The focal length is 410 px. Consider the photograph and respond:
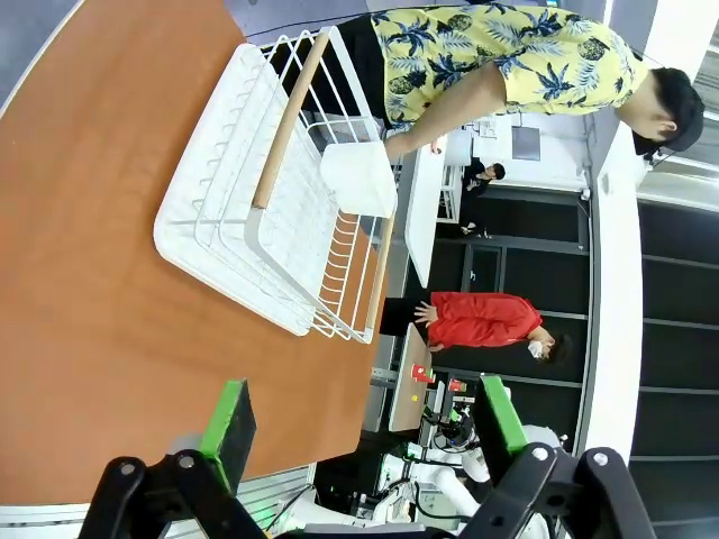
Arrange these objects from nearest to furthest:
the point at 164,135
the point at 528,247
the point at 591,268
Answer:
the point at 164,135, the point at 591,268, the point at 528,247

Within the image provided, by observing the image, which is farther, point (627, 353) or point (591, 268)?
point (591, 268)

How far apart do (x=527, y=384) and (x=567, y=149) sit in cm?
330.3

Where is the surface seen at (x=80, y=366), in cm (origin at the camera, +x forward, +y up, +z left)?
(30.4, -8.3, 25.4)

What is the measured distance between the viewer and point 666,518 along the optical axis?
311.5 cm

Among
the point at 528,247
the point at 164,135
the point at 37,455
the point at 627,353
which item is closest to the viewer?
the point at 37,455

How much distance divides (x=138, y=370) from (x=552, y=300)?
16.824 ft

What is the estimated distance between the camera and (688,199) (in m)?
4.105

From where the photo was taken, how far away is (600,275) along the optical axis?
4.317 meters

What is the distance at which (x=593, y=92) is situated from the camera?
0.713 m

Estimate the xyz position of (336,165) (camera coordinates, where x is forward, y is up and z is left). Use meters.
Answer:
(0.693, 0.192, 0.039)

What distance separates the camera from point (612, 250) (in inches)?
170.13

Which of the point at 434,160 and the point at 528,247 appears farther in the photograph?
the point at 528,247

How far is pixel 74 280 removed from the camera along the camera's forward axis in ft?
0.972

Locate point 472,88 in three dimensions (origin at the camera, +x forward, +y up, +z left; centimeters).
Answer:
(76.1, 38.8, -23.4)

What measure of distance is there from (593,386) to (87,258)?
4.794 meters

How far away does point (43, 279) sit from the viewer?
0.264m

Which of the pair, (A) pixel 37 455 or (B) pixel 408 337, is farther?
(B) pixel 408 337

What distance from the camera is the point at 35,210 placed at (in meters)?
0.250

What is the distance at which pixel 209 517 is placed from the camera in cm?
8.2

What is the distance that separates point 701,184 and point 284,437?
230.69 inches

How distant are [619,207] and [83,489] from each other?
18.401 ft

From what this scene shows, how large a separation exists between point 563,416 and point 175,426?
189.39 inches
